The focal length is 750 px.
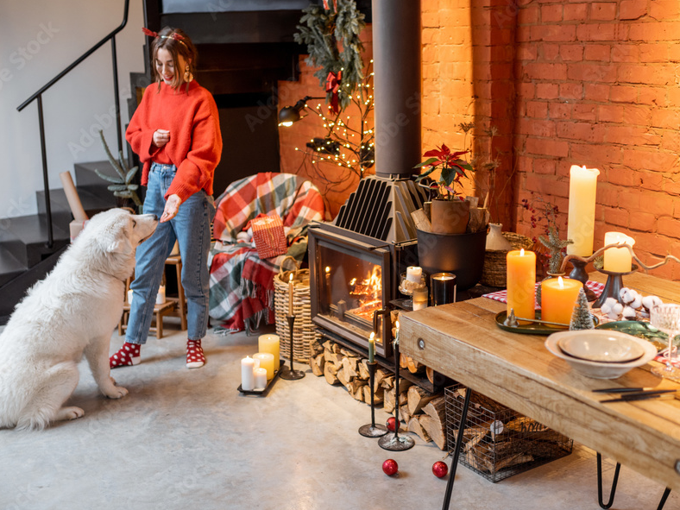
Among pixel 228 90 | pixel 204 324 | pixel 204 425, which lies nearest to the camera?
pixel 204 425

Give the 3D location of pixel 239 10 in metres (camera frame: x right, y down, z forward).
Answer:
(-0.55, -1.33, 4.09)

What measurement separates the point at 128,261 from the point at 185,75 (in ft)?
2.98

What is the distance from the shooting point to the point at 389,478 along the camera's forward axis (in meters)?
2.63

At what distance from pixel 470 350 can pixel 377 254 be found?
1.21 meters

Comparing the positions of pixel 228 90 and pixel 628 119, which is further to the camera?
pixel 228 90

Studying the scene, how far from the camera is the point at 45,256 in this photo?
4.67 metres

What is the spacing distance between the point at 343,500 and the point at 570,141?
1655 millimetres

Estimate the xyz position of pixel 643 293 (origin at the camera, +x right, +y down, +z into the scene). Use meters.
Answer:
(0.84, 0.11, 2.08)

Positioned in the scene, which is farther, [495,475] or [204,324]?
[204,324]

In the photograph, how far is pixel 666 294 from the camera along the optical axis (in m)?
2.07

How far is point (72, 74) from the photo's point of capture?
5.25 meters

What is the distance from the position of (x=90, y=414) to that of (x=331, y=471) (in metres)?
1.16

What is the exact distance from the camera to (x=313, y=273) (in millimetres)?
3411

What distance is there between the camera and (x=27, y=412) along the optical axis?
9.87 feet

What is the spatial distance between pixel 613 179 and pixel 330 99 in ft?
5.19

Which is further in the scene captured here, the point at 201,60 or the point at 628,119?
the point at 201,60

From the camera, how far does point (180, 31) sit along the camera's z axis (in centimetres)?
346

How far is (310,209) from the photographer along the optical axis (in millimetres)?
4302

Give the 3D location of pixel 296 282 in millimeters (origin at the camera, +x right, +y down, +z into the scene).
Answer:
(-214, 136, 3697)

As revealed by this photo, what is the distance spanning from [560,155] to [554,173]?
8 centimetres

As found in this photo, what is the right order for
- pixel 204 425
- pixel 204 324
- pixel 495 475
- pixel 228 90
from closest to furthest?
1. pixel 495 475
2. pixel 204 425
3. pixel 204 324
4. pixel 228 90

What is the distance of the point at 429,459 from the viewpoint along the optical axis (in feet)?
9.03
